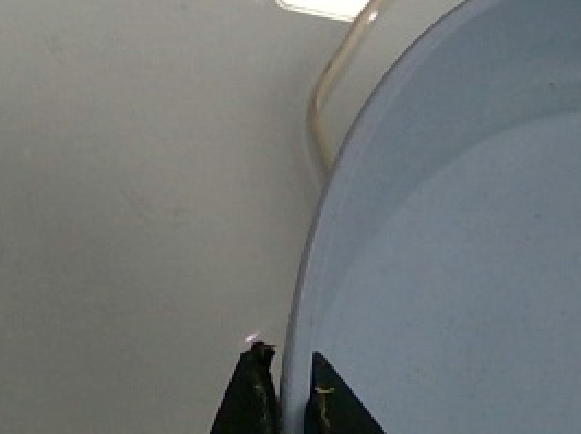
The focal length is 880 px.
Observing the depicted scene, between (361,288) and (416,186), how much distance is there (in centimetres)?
2.1

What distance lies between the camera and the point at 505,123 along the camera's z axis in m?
0.152

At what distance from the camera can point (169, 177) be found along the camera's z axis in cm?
42.9

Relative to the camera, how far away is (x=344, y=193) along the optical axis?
0.101 metres

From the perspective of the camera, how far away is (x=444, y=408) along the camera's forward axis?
12.7cm

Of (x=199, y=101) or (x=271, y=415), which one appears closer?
(x=271, y=415)

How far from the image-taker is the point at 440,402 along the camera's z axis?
12.7 centimetres

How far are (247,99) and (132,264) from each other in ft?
0.427

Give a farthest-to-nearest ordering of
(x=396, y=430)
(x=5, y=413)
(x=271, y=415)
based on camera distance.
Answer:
(x=5, y=413) > (x=396, y=430) > (x=271, y=415)

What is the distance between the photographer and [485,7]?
127 millimetres

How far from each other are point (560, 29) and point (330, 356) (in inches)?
2.76

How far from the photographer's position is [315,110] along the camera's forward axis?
49.5 centimetres

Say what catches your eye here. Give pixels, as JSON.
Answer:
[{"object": "pale cable", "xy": [376, 3]}]

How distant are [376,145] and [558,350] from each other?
5.2cm

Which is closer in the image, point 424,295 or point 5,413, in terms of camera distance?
point 424,295

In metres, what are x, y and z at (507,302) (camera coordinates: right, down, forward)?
(0.033, 0.013, 0.141)

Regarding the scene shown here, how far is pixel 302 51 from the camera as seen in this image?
1.697ft

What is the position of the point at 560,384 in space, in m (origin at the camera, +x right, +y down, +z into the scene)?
(0.040, 0.025, 0.139)
